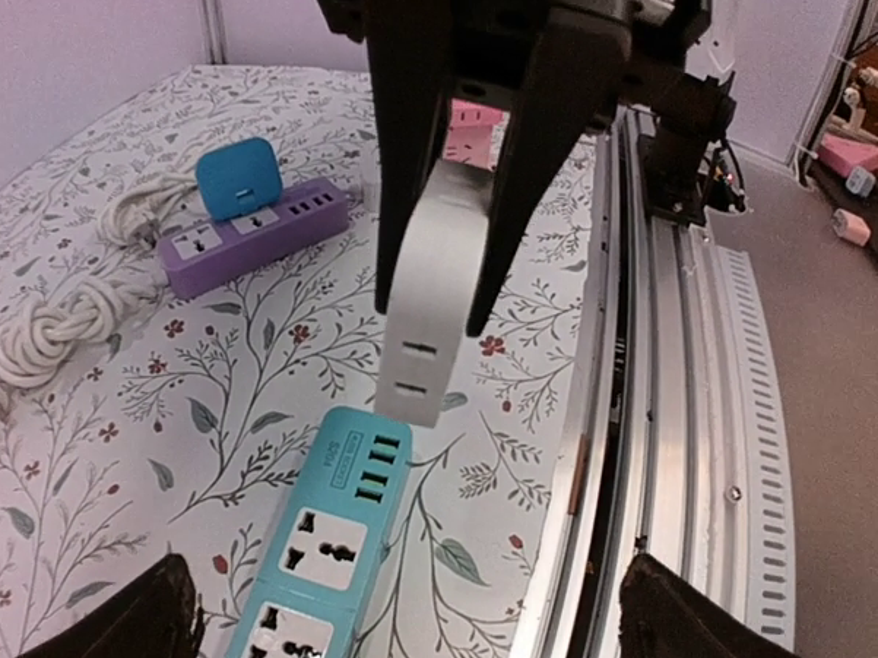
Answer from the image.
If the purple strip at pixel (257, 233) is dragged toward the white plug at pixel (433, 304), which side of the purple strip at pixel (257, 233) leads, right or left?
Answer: Right
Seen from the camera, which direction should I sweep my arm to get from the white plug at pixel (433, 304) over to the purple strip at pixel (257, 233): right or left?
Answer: Left
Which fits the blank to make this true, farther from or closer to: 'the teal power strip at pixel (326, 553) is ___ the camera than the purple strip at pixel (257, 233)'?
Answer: Closer to
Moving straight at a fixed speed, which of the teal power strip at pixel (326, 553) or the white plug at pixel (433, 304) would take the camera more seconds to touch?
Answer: The teal power strip
